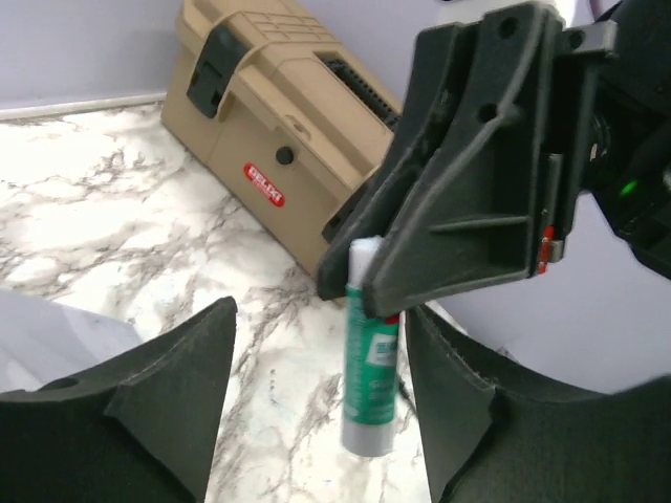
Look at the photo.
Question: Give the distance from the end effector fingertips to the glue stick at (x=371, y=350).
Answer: 24 mm

